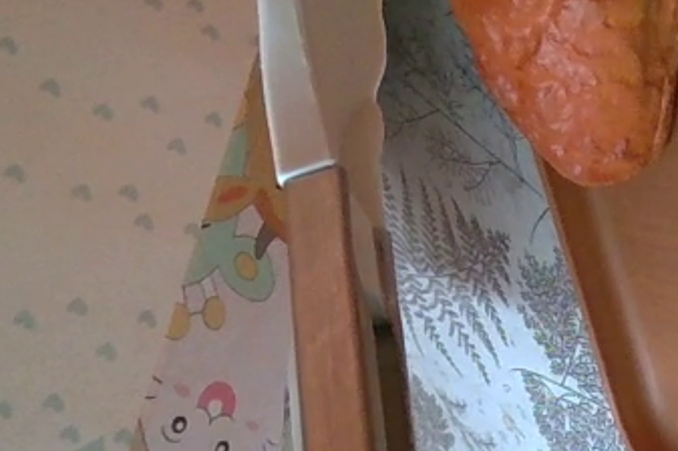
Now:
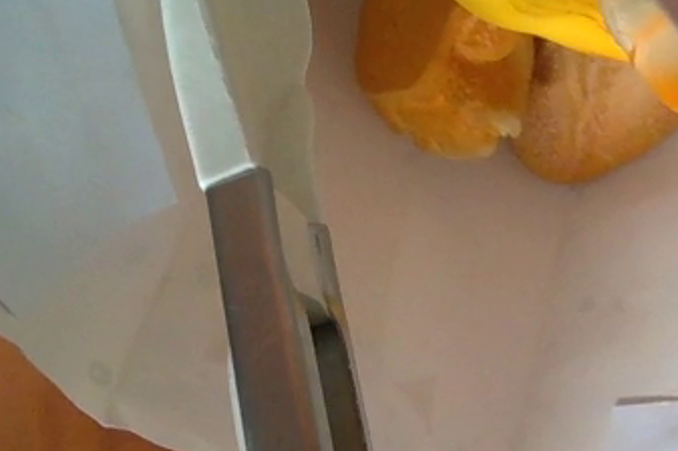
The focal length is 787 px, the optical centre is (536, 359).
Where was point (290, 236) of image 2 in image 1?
moved
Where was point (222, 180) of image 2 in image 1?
moved
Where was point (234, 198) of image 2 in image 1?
moved
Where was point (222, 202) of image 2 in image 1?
moved
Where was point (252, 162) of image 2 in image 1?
moved
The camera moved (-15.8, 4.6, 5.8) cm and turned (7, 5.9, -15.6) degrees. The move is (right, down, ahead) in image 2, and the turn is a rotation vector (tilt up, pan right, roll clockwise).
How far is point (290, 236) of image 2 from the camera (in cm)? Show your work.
In image 1: it moved, so can't triangulate
Depth by eye ~ 8.2 cm
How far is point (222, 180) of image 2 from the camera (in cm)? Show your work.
In image 1: it moved, so can't triangulate
Depth by eye ~ 8.2 cm
